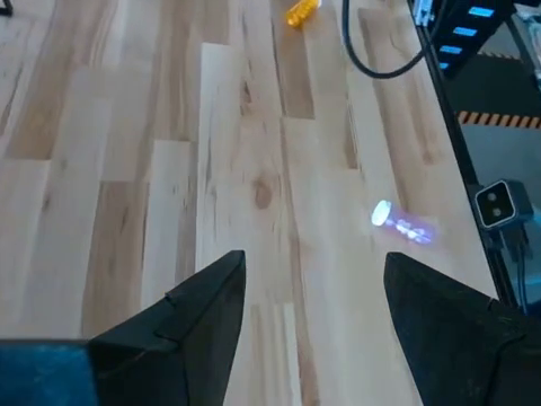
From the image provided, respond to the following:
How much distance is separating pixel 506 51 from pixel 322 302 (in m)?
2.28

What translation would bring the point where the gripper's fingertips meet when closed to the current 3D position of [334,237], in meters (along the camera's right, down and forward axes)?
(0.049, 0.015, 0.258)

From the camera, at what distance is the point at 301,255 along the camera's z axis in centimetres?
35.2

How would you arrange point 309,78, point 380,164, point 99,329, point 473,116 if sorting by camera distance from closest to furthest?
point 99,329, point 380,164, point 309,78, point 473,116

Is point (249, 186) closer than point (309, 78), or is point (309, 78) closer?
point (249, 186)

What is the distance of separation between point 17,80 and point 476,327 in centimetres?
44.5

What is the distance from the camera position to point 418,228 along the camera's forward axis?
0.38 m

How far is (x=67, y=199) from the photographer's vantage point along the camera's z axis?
13.04 inches

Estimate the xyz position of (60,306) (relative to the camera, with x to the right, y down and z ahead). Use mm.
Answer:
(-166, 82, 294)

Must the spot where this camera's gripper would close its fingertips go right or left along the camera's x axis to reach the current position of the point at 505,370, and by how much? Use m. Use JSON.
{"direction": "right", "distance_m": 0.023}

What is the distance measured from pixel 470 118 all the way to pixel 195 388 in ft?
6.44

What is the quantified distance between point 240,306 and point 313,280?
256 mm

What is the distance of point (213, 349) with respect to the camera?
0.234 ft

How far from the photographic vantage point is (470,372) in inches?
2.59

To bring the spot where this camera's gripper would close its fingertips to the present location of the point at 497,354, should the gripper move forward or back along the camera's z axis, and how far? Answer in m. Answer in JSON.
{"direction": "back", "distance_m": 0.050}

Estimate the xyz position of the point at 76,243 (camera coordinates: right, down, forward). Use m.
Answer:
(-0.165, 0.034, 0.317)

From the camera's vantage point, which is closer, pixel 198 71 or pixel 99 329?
pixel 99 329

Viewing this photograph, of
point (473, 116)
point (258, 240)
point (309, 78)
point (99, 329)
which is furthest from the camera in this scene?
point (473, 116)

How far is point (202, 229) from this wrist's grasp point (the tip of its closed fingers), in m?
0.25

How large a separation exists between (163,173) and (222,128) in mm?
81

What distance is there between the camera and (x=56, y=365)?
0.04 m

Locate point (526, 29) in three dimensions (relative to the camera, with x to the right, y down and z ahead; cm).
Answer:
(154.5, -104.3, 210.9)

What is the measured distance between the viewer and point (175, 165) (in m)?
0.37

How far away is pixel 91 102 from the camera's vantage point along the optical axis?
1.239 ft

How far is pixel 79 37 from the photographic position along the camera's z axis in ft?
1.34

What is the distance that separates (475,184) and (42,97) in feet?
1.59

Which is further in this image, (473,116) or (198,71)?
(473,116)
